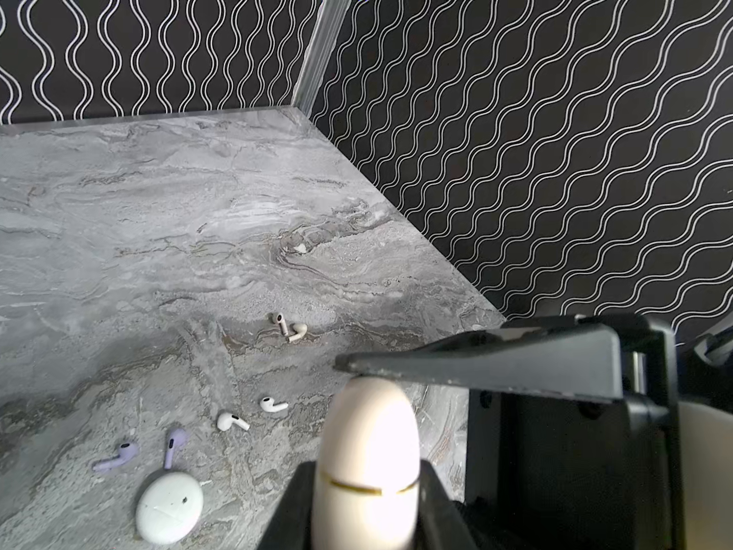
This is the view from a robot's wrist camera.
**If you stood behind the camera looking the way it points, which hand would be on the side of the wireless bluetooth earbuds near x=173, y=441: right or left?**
left

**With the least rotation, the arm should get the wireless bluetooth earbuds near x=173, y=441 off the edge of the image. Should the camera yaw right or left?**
right

